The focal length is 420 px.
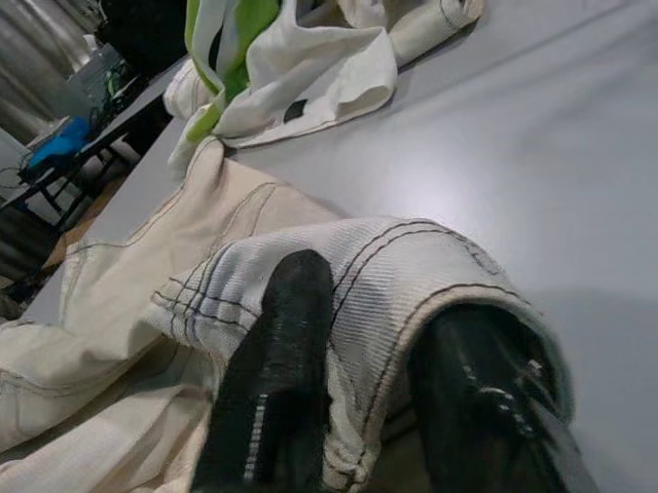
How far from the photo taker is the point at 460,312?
2.50 inches

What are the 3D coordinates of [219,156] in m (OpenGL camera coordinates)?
(-0.114, 0.094, -0.426)

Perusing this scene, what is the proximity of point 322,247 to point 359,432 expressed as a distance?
4.6 centimetres

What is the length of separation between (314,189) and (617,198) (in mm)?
182

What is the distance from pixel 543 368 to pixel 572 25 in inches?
9.93

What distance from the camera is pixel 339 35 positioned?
0.35 meters

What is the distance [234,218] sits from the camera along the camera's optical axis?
0.947ft

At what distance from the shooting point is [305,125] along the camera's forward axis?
36.2 centimetres

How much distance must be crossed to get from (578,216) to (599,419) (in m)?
0.08

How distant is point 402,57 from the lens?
322 millimetres

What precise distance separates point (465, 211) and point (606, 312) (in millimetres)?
77

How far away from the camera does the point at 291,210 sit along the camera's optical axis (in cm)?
24.8

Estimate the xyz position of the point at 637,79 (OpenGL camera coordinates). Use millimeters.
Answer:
(137, 76, -185)

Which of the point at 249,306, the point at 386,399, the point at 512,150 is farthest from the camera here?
the point at 512,150

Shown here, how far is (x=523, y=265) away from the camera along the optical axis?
0.16 m

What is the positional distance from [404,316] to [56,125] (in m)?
1.62

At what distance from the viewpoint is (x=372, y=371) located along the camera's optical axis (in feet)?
0.24

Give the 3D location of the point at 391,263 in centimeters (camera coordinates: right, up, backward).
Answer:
(1.2, -0.3, -8.3)

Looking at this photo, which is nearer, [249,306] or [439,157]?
[249,306]

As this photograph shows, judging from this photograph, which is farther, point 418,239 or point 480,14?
point 480,14

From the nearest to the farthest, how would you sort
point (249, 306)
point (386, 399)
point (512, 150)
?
point (386, 399)
point (249, 306)
point (512, 150)

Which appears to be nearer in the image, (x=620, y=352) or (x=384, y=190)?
(x=620, y=352)

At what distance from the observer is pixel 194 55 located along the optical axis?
16.23 inches
